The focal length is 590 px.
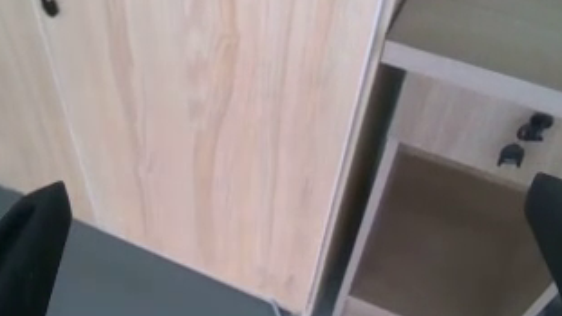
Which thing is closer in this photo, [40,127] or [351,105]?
[351,105]

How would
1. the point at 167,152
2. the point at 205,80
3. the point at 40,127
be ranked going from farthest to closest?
the point at 40,127, the point at 167,152, the point at 205,80

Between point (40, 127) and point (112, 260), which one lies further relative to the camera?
point (112, 260)

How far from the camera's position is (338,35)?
24.31 inches

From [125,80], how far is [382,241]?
0.560 m

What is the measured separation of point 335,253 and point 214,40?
42.6 centimetres

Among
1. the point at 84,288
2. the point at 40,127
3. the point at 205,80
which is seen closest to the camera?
the point at 205,80

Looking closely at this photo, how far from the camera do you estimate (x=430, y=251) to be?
42.89 inches

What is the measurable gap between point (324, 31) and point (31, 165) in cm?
63.9

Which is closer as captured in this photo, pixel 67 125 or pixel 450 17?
pixel 450 17

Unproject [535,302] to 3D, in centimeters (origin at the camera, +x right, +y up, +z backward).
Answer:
(35.9, -20.6, -84.7)

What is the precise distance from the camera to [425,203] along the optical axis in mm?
1162

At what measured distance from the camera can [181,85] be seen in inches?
29.37

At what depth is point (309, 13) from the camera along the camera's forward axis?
61.4 cm

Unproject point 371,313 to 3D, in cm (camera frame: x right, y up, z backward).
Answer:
(15.6, -27.2, -102.3)

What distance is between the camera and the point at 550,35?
62.6 centimetres

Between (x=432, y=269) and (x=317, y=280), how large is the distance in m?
0.249

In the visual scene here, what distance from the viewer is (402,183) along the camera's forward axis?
118.0 centimetres

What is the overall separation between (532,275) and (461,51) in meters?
0.461

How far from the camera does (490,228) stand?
1137mm

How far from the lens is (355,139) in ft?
2.338

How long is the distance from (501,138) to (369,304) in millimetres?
462

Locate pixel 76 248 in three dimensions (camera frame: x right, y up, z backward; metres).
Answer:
(-0.414, -0.184, -1.165)
